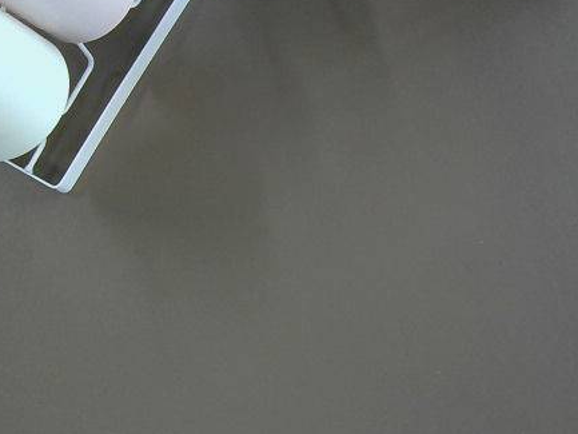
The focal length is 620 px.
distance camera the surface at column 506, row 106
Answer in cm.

About 39.1 cm

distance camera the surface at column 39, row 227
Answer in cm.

About 41.4 cm

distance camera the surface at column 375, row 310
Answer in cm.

About 37.6 cm

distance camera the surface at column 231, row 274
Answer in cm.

About 39.2 cm

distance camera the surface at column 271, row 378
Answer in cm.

About 37.6 cm

